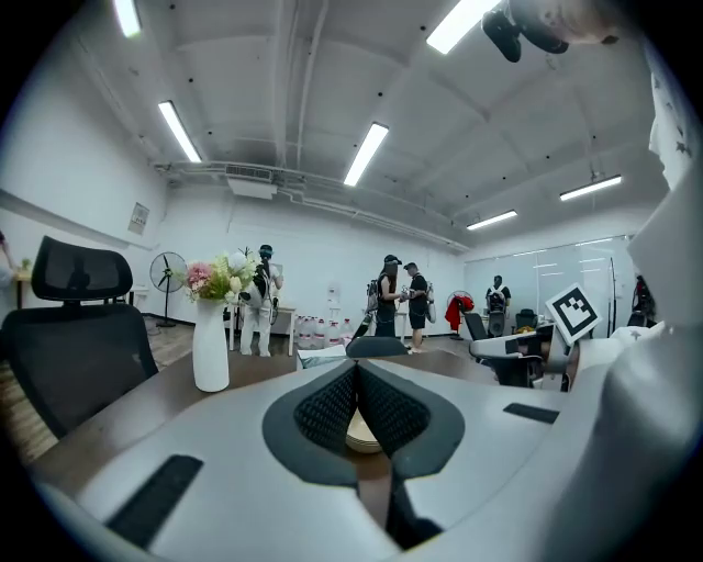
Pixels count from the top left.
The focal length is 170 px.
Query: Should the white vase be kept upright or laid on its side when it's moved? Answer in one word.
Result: Upright
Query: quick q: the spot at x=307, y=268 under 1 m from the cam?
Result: No
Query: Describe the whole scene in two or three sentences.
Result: A gripper with dark, textured fingers reaches over a brown table that holds a white vase of pink, white and yellow flowers, with a black mesh-backed chair to the left. Behind it is a large white room lit by long ceiling lights, where a few people stand near the far wall. There are also standing fans, a group of bottles on the floor and a glass partition on the right.
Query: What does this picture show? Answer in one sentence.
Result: It shows a wide-angle view from a gripper over a brown table in a bright white room, with people standing in the background.
